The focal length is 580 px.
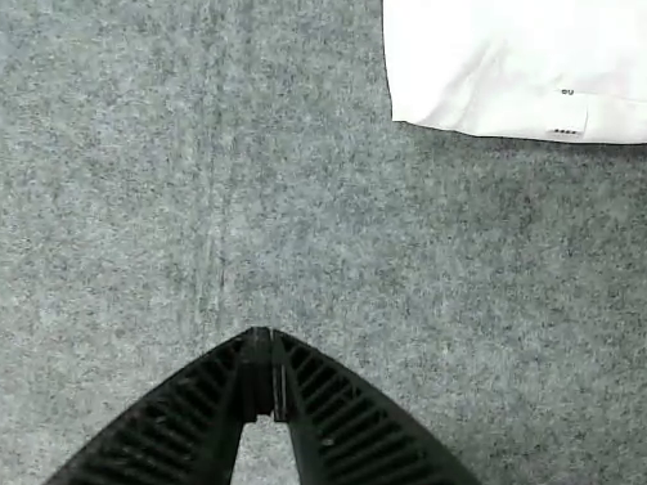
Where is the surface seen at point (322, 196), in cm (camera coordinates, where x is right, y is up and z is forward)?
(-0.1, 1.9, 23.7)

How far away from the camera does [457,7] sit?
228 mm

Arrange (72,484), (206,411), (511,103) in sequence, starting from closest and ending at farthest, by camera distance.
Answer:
(72,484) < (206,411) < (511,103)

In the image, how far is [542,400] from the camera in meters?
0.240

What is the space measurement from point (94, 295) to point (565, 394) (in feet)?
0.646

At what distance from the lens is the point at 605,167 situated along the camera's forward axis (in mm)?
233

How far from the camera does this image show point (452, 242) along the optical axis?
238mm

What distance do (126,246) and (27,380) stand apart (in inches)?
2.94

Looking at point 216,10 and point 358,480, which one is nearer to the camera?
point 358,480

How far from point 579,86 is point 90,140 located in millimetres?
192

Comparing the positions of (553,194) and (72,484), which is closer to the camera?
(72,484)

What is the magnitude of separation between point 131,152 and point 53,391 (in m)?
0.109

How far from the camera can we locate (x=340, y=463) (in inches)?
3.58

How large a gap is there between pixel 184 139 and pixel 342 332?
102 millimetres

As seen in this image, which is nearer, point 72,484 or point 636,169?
point 72,484

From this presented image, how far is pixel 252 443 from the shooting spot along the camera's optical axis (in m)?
0.245

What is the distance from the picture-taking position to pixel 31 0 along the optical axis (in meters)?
0.233

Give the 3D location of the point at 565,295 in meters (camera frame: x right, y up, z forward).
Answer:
(0.095, -0.021, 0.237)

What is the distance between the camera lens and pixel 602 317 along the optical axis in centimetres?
23.7

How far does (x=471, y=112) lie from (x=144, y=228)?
0.455 ft

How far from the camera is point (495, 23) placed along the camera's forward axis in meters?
0.228

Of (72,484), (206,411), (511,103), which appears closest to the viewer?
(72,484)

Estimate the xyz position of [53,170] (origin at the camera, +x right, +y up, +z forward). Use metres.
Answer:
(-0.113, 0.030, 0.240)
